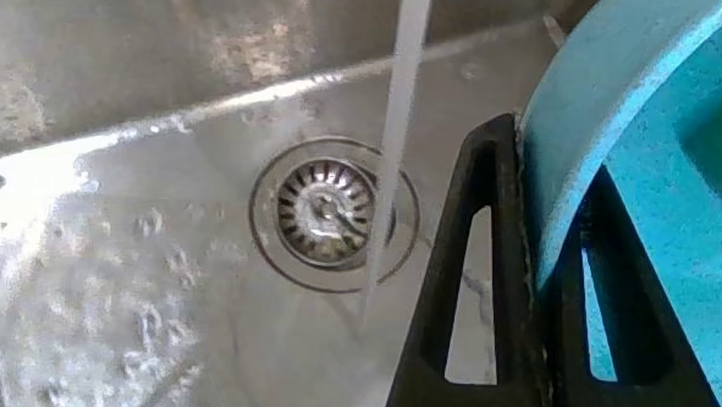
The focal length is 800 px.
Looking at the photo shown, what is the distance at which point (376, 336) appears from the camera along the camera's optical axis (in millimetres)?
540

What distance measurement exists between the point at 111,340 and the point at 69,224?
8.4 cm

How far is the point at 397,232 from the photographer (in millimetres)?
572

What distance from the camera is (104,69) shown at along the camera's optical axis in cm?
50.1

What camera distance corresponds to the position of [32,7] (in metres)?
0.438

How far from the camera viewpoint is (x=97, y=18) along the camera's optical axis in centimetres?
46.1

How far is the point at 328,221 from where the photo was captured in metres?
0.568

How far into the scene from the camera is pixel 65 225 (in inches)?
21.40

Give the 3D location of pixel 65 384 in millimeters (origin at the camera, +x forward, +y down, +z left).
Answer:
(508, 110, 178)

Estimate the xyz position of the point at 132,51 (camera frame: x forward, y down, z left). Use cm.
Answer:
(49.7, -9.2, 13.7)

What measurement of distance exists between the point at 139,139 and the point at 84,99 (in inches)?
2.23

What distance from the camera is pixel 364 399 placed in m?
0.522

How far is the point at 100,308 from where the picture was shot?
0.529 m

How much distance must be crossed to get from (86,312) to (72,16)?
18.7cm

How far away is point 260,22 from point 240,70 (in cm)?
5.0

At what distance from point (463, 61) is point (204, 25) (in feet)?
0.709

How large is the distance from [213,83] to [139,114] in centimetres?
5.3

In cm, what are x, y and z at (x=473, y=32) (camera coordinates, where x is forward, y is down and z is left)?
(61.4, -13.4, -8.8)
